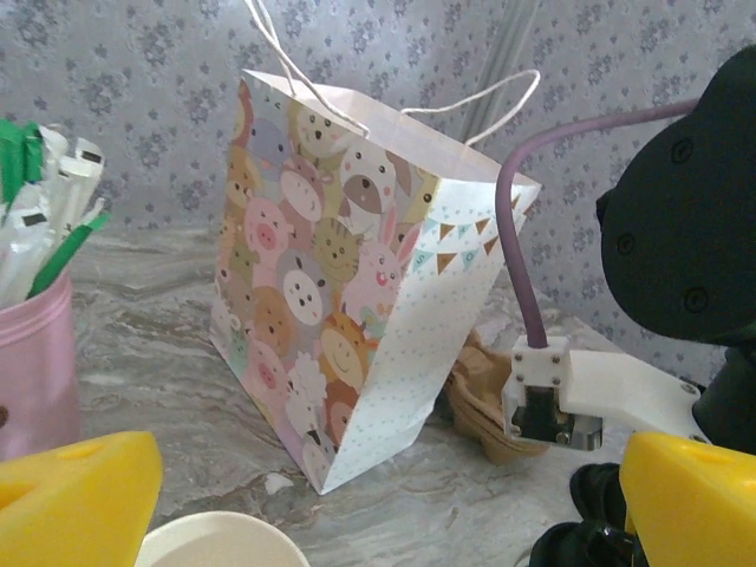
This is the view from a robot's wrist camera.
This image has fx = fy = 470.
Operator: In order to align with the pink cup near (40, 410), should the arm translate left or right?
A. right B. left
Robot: B
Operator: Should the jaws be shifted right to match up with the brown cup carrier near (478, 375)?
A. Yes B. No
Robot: A
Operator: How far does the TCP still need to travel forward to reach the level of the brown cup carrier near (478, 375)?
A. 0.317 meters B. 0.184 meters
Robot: A
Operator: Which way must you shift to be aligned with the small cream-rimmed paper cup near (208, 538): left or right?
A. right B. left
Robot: B
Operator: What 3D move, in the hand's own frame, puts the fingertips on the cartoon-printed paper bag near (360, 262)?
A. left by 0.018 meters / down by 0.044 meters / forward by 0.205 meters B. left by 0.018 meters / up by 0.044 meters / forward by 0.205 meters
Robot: A
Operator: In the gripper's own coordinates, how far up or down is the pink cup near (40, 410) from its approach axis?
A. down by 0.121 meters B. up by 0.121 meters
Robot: A
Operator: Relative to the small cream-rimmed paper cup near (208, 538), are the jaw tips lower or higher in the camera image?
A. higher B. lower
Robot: A
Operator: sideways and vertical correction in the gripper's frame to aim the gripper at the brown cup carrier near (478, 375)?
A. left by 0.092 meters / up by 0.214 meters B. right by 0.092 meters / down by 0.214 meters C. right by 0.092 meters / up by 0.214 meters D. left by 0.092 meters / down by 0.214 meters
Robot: B
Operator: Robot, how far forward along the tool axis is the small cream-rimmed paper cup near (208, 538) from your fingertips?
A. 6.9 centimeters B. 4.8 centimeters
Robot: A
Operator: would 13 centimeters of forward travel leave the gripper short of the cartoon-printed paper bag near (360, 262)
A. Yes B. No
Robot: A
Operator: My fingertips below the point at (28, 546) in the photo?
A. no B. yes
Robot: A
